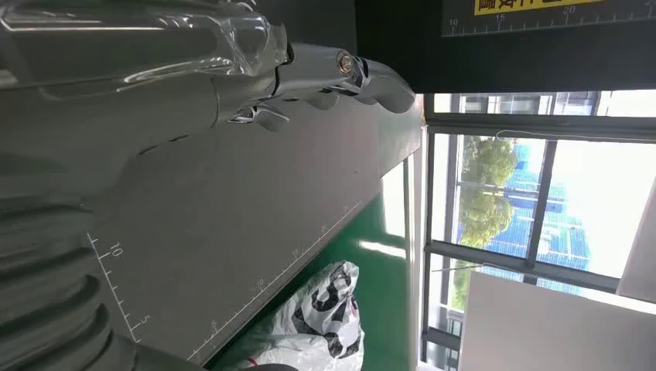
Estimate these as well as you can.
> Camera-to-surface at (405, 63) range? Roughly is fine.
Approximately 0.30 metres.
